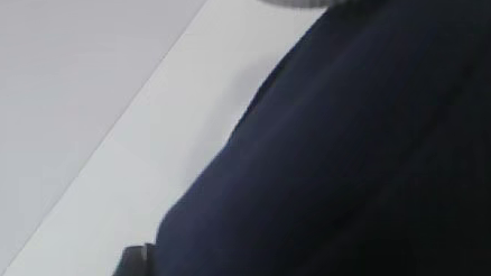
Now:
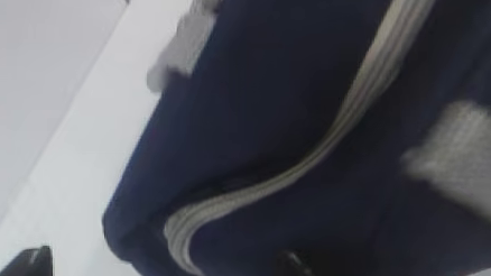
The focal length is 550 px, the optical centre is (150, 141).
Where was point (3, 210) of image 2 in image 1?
[83, 155]
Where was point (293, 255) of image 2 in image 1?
on the gripper
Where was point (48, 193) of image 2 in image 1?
[133, 141]
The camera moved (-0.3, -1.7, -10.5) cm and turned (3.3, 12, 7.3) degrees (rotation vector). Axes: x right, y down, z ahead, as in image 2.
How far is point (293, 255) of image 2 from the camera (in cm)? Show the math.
Same point in image 1: it moves with the camera, so can't triangulate
Depth ≈ 10.9 cm
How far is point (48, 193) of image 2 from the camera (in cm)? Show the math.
Same point in image 1: (133, 141)
Lens distortion: small
Without the rotation = (133, 141) rotated by (-3.3, -12, -7.3) degrees = (18, 183)
Shift in x = 18 - 48 = -30 px
Pixels from centre = 18 - 150 = -132 px
Depth = (focal length · move right - pixels from centre · move ahead) / shift = (550 · (-0.3) - (-132) · (-10.5)) / (-30) = (-165 - 1386) / (-30) = -1551 / (-30) = 51.7 cm
